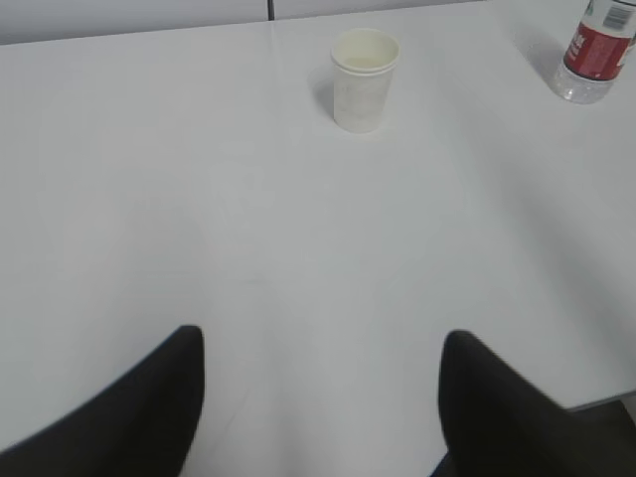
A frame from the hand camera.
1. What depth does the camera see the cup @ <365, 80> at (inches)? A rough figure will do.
18in.
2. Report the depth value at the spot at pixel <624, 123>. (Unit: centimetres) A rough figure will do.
54cm.
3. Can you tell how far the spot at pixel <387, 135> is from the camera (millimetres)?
521mm.
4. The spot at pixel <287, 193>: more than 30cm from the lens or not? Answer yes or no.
Yes.
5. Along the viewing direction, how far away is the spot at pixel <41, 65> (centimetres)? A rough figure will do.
59cm.
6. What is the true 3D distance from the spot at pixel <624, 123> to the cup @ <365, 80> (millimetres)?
299mm.
